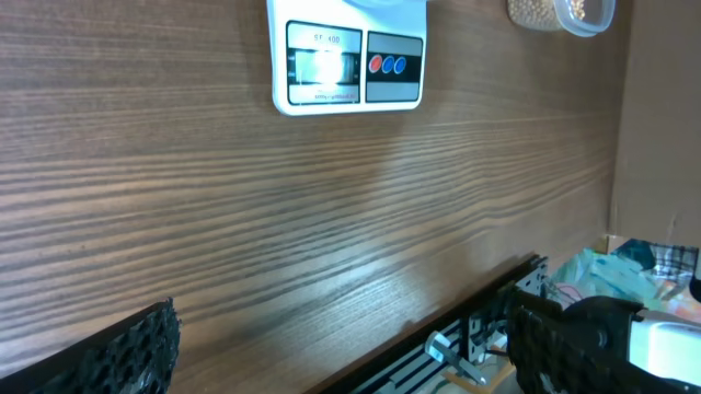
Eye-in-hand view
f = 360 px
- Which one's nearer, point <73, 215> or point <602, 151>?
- point <73, 215>
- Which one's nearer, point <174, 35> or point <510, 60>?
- point <174, 35>
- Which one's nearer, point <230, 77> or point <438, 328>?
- point <230, 77>
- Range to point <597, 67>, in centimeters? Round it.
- 66 cm
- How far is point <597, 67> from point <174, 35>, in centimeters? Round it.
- 74 cm
